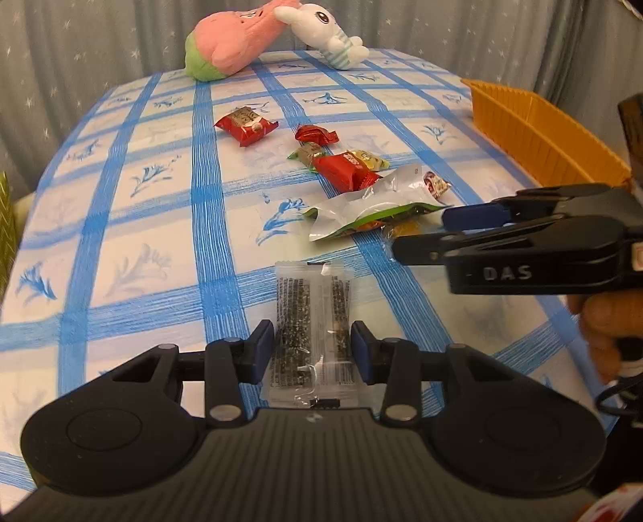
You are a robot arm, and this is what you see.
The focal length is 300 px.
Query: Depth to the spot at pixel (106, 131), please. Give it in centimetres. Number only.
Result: 34.9
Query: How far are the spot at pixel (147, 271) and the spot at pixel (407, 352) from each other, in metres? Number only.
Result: 0.186
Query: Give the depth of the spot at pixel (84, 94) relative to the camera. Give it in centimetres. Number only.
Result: 52.9
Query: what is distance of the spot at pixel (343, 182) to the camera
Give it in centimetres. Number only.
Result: 22.7
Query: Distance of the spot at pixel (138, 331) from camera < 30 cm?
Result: yes
